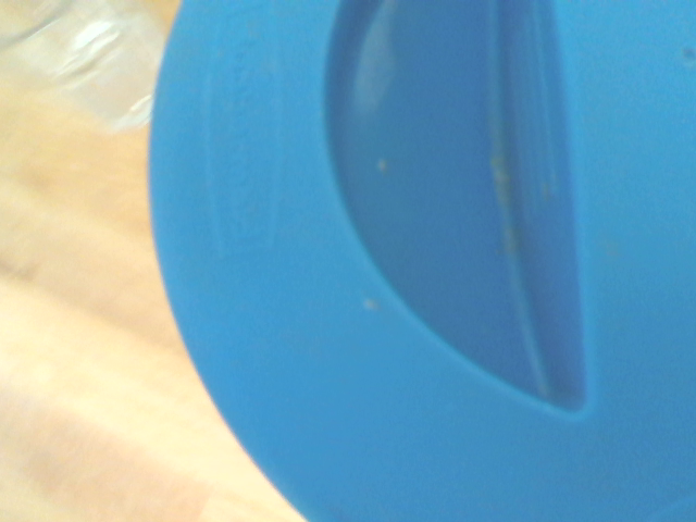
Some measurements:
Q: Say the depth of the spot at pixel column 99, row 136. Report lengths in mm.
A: 392mm
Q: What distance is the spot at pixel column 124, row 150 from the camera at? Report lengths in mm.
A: 390mm
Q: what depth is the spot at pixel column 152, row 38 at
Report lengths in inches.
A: 15.6in
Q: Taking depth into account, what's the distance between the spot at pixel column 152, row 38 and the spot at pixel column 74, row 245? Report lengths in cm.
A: 13.1cm
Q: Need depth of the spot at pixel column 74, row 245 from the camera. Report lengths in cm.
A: 38.5cm
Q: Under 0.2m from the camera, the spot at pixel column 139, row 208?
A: no
